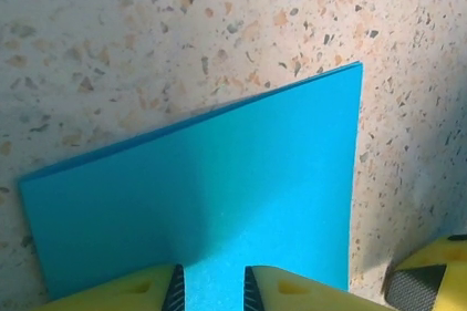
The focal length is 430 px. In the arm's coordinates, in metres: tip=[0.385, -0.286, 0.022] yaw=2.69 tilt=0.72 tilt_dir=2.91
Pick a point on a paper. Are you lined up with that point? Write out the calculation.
Paper: pixel (220, 173)
Spot straight below the gripper: (191, 267)
Gap right in the picture: about 0.008 m
Gap up in the picture: about 0.022 m
Picture right, in the arm's axes = (cos(yaw), sin(yaw)) = (cos(2.69), sin(2.69)) = (-0.900, 0.436)
Picture up, in the arm's axes = (-sin(yaw), cos(yaw)) = (-0.436, -0.900)
Move = gap right * picture right + gap up * picture up = 0.008 * (-0.900, 0.436) + 0.022 * (-0.436, -0.900) = (-0.017, -0.016) m
New position = tip + move = (0.385, -0.286) + (-0.017, -0.016) = (0.368, -0.302) m
Length of the move = sqrt((-0.017)^2 + (-0.016)^2) = 0.023 m
Lined up (within 0.02 m)? 0.023 >= 0.02, so no
